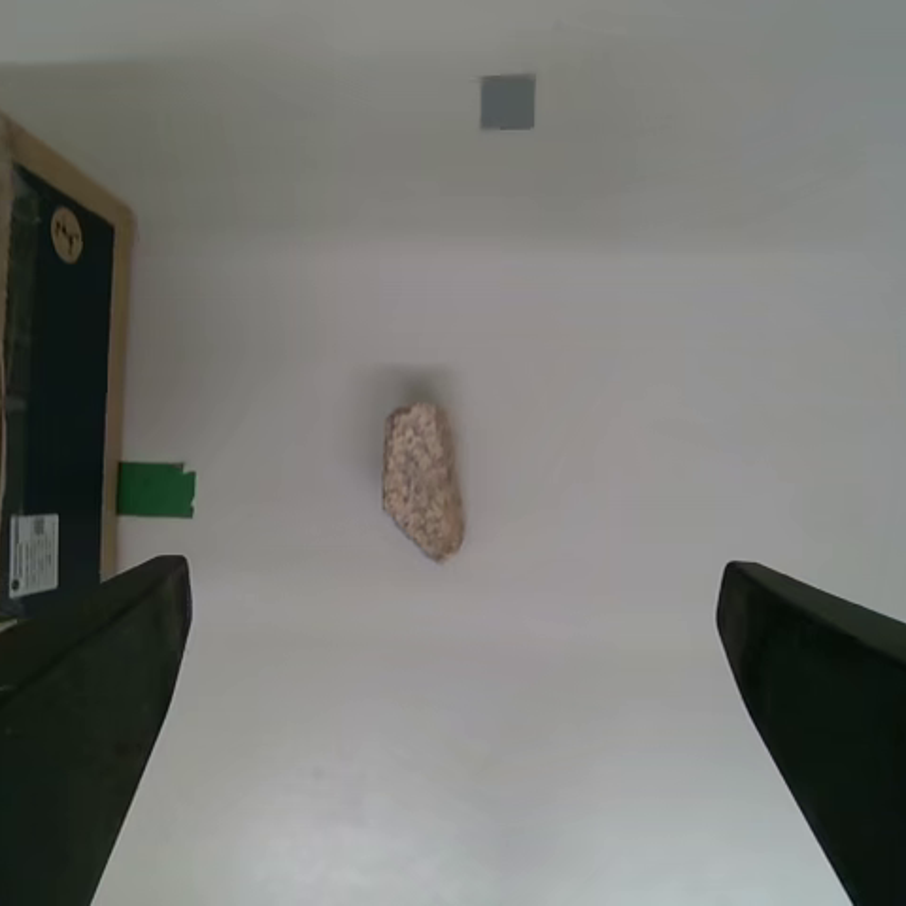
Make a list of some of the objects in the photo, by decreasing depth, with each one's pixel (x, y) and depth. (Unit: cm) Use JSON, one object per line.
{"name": "green tape piece", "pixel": [155, 489], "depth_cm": 35.3}
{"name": "gray square", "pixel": [506, 100], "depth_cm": 33.4}

